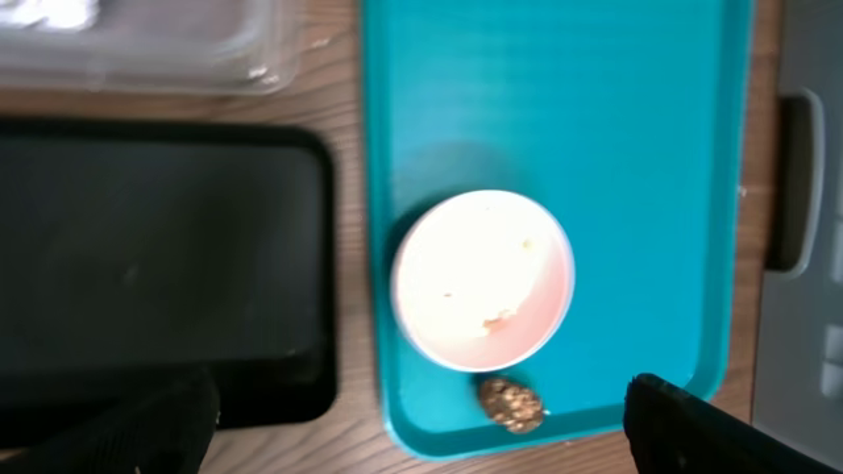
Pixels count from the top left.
### From the wrist cam's point of view, where is the teal tray at (563, 100) relative to the gripper's aim, horizontally and vertically in centimetres?
Right: 10.6 centimetres / up: 2.4 centimetres.

### how far do the fingers have to go forward to get to the small brown food scrap at (510, 402)
Use centimetres.
16.4 centimetres.

### Please report the left/right offset of the black tray at (167, 216) from the gripper. Use centimetres.
Left: 16.3 centimetres.

### need to line up on the small brown food scrap at (510, 402), how much each way
Use centimetres.
Right: 6.6 centimetres / down: 18.1 centimetres.

### From where this photo was taken, how far away is the teal tray at (563, 100) in centimetres?
32.2 centimetres.

